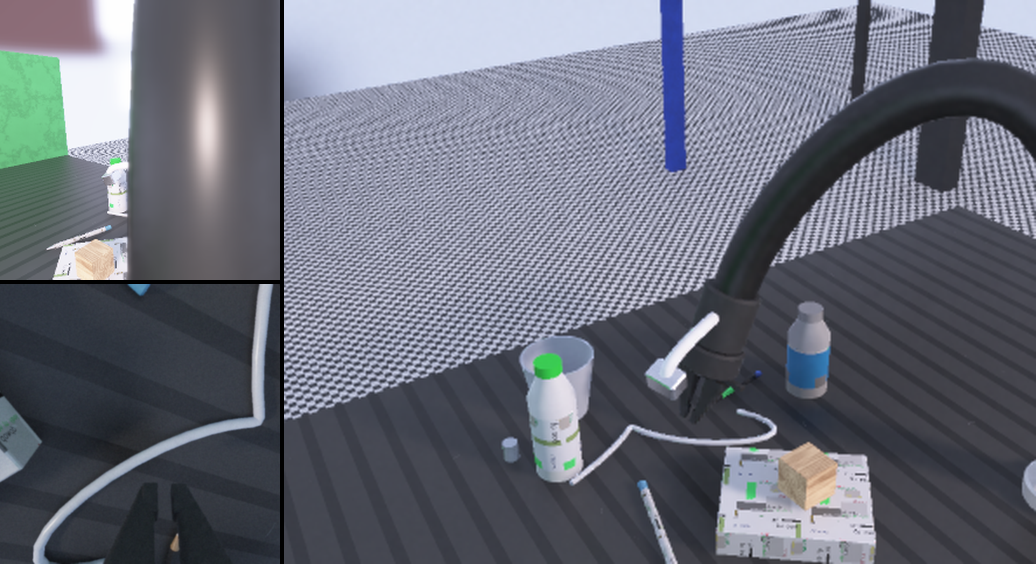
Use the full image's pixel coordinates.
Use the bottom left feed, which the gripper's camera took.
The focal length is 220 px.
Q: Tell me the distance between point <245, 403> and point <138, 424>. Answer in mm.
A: 70 mm
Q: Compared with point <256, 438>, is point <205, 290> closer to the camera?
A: yes
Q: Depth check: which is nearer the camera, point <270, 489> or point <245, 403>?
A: point <245, 403>
